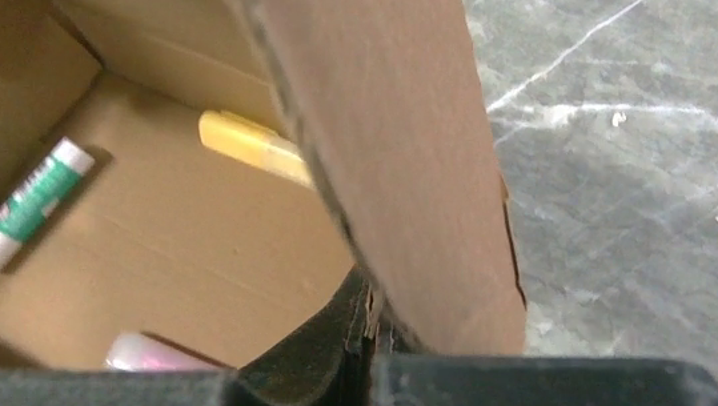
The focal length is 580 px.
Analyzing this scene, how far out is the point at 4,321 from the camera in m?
0.323

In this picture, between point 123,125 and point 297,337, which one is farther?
point 123,125

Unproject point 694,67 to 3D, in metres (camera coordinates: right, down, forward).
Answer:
(0.195, -0.079, 0.318)

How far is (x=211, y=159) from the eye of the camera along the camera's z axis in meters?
0.340

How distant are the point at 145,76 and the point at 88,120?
47 mm

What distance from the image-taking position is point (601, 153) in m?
0.310

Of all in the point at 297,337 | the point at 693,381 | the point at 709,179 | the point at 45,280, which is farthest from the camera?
the point at 45,280

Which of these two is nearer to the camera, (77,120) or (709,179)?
(709,179)

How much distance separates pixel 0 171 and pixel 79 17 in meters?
0.096

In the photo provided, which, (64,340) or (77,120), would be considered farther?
(77,120)

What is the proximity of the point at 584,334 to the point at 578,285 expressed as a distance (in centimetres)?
2.5

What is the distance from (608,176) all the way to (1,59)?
0.319 m

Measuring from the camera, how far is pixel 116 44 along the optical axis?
0.326 m

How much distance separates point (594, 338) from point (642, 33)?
183 millimetres

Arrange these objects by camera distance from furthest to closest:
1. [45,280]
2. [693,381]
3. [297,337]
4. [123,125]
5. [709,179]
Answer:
[123,125] → [45,280] → [709,179] → [297,337] → [693,381]

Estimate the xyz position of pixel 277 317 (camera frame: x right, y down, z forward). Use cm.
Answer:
(-4.2, 5.9, 30.5)

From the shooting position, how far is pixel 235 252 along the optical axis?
319 mm

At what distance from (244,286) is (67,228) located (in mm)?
111

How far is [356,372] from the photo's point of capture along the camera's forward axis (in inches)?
3.13

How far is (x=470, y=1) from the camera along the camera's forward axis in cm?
35.4

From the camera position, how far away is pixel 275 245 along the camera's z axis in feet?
1.041

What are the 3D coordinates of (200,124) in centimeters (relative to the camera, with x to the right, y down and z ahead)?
(-8.8, -4.4, 33.2)

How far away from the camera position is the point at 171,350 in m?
0.301
